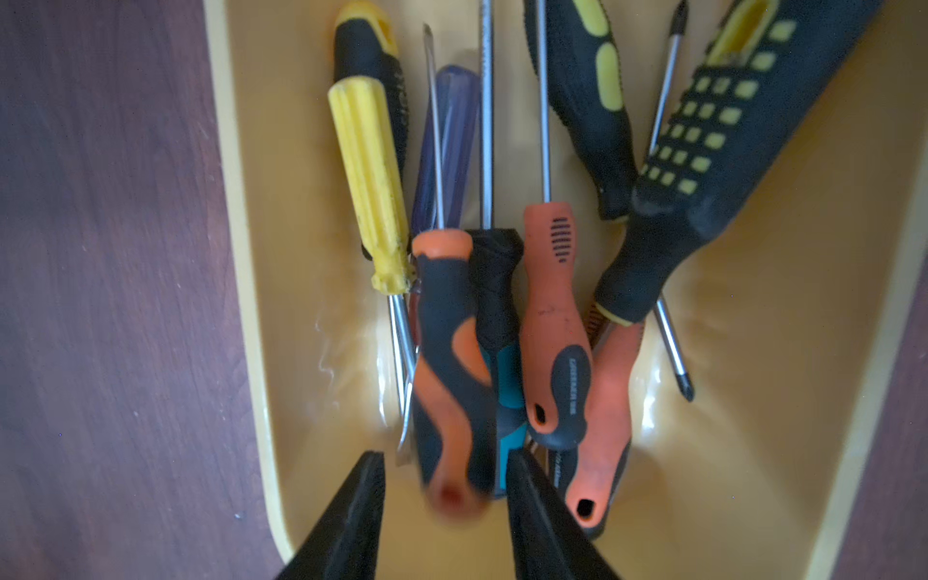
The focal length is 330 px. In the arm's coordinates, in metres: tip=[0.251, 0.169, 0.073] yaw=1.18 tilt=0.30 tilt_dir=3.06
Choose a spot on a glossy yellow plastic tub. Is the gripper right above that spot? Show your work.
Glossy yellow plastic tub: at (790, 300)
Going straight down, the gripper lands at: (452, 448)
Offset right in the picture: about 0.099 m
Offset up in the picture: about 0.045 m
Picture right, in the arm's axes = (cos(yaw), sin(yaw)) = (cos(1.18), sin(1.18)) = (0.381, 0.925)
Picture up, in the arm's axes = (-sin(yaw), cos(yaw)) = (-0.925, 0.381)
Move = offset right * picture right + offset up * picture up = 0.099 * (0.381, 0.925) + 0.045 * (-0.925, 0.381) = (-0.004, 0.109) m
Target = tip + move = (0.251, 0.169) + (-0.004, 0.109) = (0.247, 0.278) m
Length of the move = sqrt((-0.004)^2 + 0.109^2) = 0.109 m
Lined up (within 0.02 m)? 0.109 >= 0.02, so no
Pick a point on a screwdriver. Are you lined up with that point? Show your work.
Screwdriver: at (452, 389)
Going straight down, the gripper lands at: (452, 448)
Offset right in the picture: about -0.001 m
Offset up in the picture: about 0.017 m
Picture right, in the arm's axes = (cos(yaw), sin(yaw)) = (cos(1.18), sin(1.18)) = (0.381, 0.925)
Picture up, in the arm's axes = (-sin(yaw), cos(yaw)) = (-0.925, 0.381)
Move = offset right * picture right + offset up * picture up = -0.001 * (0.381, 0.925) + 0.017 * (-0.925, 0.381) = (-0.016, 0.006) m
Target = tip + move = (0.251, 0.169) + (-0.016, 0.006) = (0.235, 0.175) m
Length of the move = sqrt((-0.016)^2 + 0.006^2) = 0.017 m
Lined up (within 0.02 m)? 0.017 < 0.02, so yes
